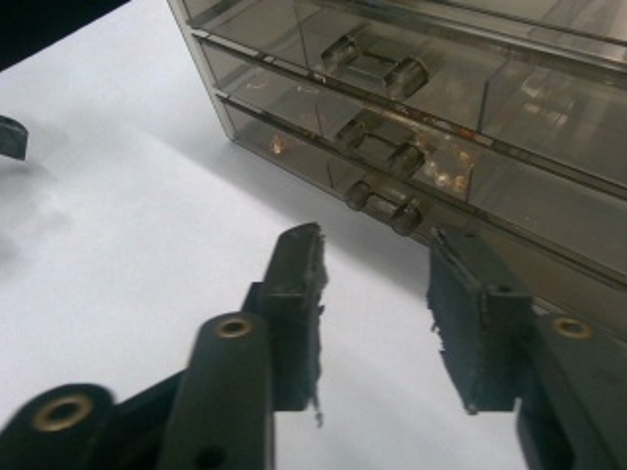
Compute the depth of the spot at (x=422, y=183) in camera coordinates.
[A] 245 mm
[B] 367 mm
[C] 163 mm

[C]

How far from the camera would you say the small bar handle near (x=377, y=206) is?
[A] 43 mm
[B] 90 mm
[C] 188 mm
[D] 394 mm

[C]

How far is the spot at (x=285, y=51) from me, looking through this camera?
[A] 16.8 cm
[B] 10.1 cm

[A]

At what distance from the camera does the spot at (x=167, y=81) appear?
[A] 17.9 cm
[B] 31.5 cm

[B]

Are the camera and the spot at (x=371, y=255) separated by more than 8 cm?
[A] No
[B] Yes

[B]

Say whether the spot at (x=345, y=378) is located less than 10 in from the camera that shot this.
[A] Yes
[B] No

[A]

